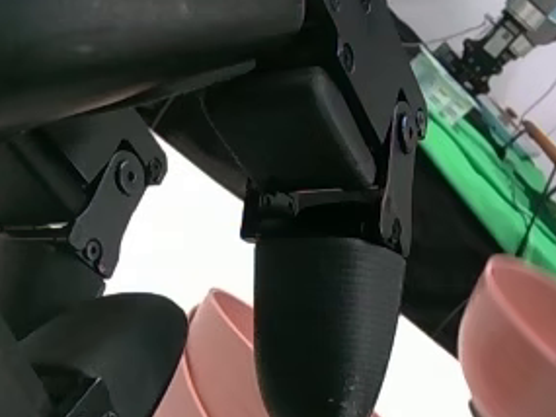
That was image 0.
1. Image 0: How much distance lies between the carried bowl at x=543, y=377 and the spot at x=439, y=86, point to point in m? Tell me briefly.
Somewhere around 0.828 metres.
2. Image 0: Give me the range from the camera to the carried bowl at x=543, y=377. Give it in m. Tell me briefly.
It's 0.337 metres away.
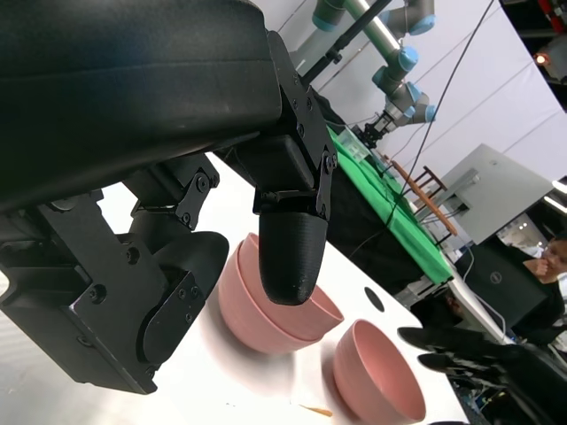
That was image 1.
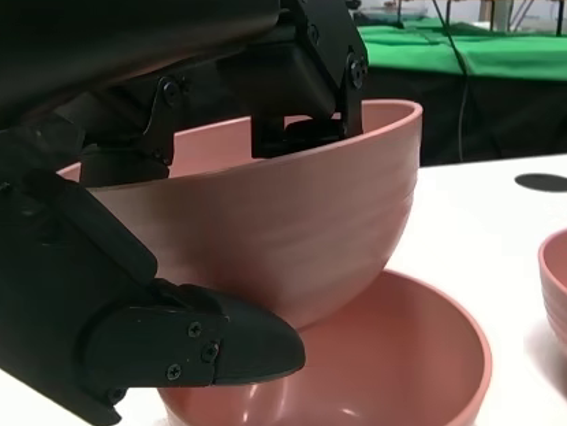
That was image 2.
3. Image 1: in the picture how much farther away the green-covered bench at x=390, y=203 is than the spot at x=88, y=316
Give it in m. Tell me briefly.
My estimate is 1.053 metres.
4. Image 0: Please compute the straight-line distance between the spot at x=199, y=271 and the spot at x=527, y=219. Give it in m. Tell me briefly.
Straight line: 0.765 metres.
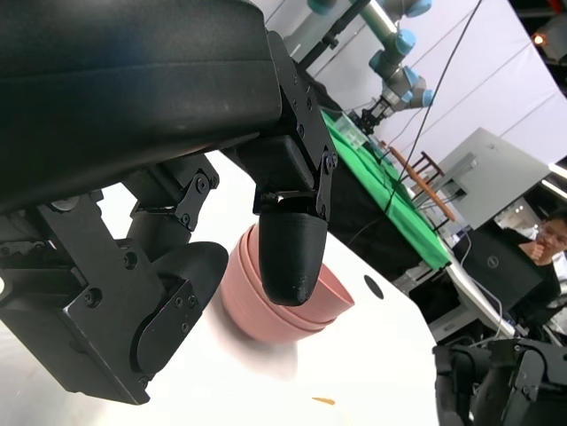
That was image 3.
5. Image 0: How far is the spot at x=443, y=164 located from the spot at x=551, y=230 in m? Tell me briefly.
My estimate is 0.339 metres.
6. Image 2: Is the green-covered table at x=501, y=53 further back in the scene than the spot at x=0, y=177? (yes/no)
yes
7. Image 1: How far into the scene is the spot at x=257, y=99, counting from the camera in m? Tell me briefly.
Roughly 0.087 metres from the viewpoint.
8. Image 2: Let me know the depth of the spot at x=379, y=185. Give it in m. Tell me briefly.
0.139 metres, roughly.
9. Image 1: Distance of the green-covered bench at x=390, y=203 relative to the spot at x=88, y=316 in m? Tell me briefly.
I'd say 1.118 metres.
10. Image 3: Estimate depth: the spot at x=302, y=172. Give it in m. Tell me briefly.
It's about 0.123 metres away.
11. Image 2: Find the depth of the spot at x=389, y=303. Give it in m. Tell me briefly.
Around 0.242 metres.
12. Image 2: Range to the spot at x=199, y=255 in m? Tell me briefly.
Roughly 0.131 metres from the viewpoint.
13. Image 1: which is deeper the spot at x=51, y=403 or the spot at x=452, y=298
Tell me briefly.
It's the spot at x=452, y=298.
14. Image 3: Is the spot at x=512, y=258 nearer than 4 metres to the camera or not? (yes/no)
yes
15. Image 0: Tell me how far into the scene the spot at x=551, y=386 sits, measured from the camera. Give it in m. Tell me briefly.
Roughly 0.335 metres from the viewpoint.
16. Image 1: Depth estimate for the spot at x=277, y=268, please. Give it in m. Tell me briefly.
The spot at x=277, y=268 sits about 0.133 metres away.
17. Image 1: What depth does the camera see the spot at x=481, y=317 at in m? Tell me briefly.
1.303 metres from the camera.
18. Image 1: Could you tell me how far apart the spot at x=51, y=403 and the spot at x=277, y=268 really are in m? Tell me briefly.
Somewhere around 0.154 metres.
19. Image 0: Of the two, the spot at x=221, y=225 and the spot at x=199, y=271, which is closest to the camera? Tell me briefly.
That's the spot at x=199, y=271.
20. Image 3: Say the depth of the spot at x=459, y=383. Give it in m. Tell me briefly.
Its depth is about 0.216 metres.
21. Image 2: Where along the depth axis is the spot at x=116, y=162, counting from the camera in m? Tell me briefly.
Maybe 0.145 metres.
